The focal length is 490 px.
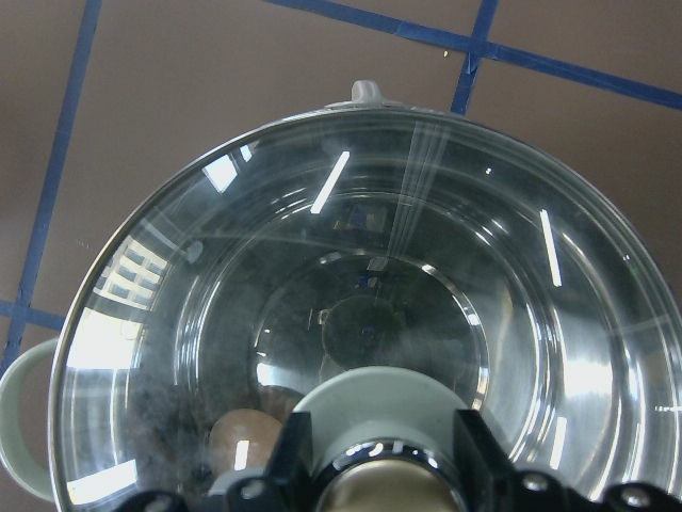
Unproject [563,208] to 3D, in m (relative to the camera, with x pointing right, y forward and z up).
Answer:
(0.084, 0.192, 0.017)

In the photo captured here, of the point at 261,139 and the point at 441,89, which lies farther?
the point at 441,89

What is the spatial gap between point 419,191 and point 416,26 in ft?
0.463

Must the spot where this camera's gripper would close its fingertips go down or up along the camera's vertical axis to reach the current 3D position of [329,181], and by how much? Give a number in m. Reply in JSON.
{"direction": "up", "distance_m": 0.092}

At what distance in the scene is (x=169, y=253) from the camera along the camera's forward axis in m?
0.201

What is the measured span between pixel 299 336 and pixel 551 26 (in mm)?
245

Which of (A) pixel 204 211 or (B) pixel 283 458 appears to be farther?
(A) pixel 204 211

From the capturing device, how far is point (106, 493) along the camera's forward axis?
0.622ft

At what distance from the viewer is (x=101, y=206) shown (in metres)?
0.316

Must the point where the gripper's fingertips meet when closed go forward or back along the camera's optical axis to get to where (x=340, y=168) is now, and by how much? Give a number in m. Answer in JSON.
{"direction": "forward", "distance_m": 0.051}

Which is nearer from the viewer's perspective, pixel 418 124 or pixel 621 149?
pixel 418 124

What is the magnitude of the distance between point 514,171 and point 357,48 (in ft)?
0.535

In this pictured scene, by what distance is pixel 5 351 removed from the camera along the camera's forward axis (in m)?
0.321

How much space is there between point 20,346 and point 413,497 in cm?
30.3

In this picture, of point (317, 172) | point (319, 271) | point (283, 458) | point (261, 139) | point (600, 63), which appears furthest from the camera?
point (600, 63)

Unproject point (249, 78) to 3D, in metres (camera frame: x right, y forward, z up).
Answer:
(-0.062, 0.311, 0.110)

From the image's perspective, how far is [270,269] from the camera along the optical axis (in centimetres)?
25.4

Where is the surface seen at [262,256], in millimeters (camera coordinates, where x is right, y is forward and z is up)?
(-42, 246, -2)

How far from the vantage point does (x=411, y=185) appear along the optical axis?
0.727ft

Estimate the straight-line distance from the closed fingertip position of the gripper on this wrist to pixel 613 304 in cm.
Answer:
11.1

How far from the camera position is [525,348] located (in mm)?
250

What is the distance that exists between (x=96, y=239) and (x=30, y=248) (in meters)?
0.044

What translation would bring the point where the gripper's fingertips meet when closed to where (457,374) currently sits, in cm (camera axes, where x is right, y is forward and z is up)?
(5.1, 11.8, -0.9)

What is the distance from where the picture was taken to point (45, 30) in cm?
31.2

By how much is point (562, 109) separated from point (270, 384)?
243mm

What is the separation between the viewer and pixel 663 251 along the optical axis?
0.311 m

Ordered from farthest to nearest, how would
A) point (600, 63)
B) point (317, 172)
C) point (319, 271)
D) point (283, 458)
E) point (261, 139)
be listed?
1. point (600, 63)
2. point (319, 271)
3. point (317, 172)
4. point (261, 139)
5. point (283, 458)
